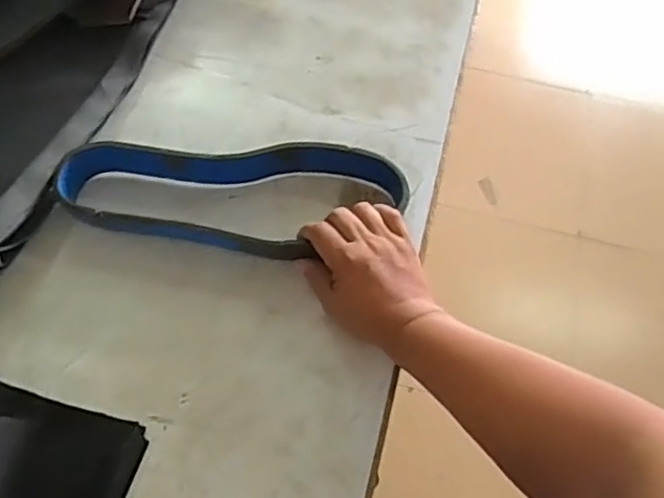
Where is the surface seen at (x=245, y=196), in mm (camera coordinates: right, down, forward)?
(-84, -51, 607)

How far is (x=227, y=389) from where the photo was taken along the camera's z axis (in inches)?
20.55

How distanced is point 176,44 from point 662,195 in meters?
1.517

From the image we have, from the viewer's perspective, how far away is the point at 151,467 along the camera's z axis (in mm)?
491

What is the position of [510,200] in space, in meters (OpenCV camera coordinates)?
(0.483, -0.131, 1.701)

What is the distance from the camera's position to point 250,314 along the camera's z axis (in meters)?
0.550

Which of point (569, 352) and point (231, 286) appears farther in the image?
point (569, 352)

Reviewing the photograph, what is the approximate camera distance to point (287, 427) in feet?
1.671

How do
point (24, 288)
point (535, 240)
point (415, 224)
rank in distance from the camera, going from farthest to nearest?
point (535, 240) > point (415, 224) > point (24, 288)

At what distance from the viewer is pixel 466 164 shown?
1677 mm

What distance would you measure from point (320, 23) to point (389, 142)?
184 mm

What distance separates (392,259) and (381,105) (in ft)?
0.737

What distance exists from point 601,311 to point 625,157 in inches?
17.38

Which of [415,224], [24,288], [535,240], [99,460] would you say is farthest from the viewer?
[535,240]

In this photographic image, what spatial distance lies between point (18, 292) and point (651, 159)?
1.661 m

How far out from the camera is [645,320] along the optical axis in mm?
1596

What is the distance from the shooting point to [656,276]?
1.578 metres

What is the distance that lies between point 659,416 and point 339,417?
0.244m

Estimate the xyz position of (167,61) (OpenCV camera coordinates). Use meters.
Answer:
(-0.176, -0.201, 0.673)

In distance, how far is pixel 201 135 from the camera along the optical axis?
2.065ft

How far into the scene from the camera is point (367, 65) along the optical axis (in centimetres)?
69.5

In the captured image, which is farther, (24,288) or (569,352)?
(569,352)

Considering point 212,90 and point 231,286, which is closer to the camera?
point 231,286
